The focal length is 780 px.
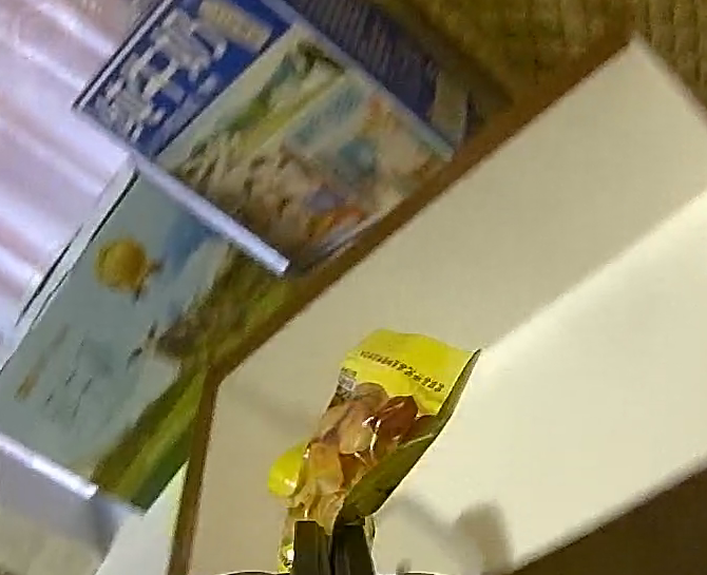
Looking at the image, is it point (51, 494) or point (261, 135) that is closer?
point (261, 135)

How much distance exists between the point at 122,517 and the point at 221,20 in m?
0.512

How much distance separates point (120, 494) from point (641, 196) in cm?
56.1

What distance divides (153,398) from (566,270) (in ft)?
1.382

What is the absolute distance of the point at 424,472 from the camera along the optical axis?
1.581 feet

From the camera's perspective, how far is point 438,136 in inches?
25.58

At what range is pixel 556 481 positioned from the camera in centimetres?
39.7

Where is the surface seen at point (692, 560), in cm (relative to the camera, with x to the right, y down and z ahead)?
(11.0, 8.5, 22.6)

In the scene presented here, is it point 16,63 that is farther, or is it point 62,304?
point 16,63

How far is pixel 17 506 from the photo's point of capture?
724mm

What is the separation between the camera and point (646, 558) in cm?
22.4

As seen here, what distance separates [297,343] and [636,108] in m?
0.249

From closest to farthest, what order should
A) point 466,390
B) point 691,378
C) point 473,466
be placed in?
point 691,378 → point 473,466 → point 466,390

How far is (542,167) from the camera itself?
1.365 ft

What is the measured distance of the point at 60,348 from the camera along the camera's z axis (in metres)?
0.674

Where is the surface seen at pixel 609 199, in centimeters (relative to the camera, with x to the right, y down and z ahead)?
(14.4, -5.1, 42.9)

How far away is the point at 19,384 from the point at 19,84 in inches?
39.99

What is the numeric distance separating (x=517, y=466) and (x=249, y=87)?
1.259 ft

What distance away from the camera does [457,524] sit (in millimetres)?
436

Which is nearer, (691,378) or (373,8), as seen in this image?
(691,378)

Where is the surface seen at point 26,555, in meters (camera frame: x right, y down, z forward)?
(-0.334, 0.270, 0.726)

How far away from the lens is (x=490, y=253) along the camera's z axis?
0.452m

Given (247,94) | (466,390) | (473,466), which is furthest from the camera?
(247,94)
